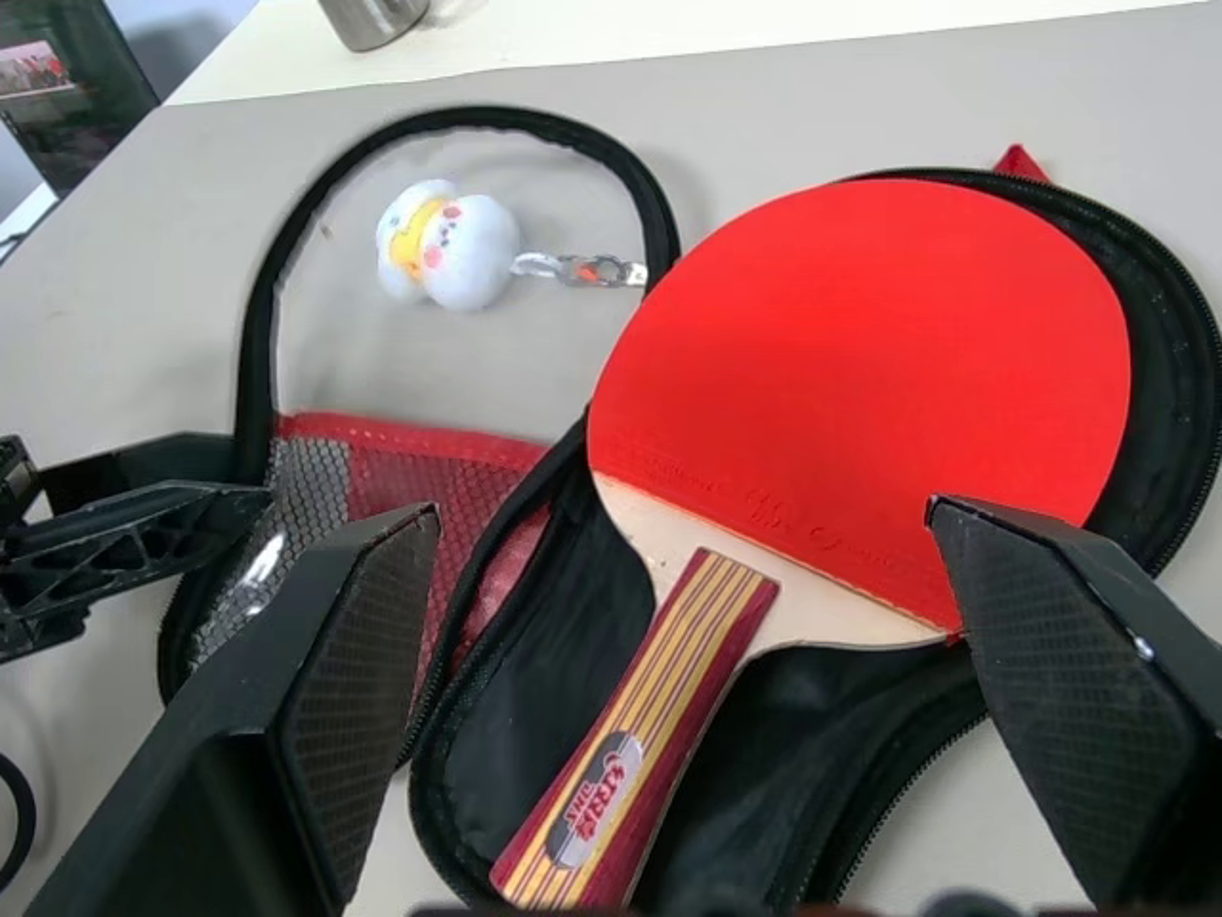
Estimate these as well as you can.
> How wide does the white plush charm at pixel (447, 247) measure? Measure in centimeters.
6.2 cm
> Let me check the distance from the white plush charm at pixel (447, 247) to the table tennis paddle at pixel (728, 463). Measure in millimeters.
158 mm
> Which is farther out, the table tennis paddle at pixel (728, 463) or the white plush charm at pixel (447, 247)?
the white plush charm
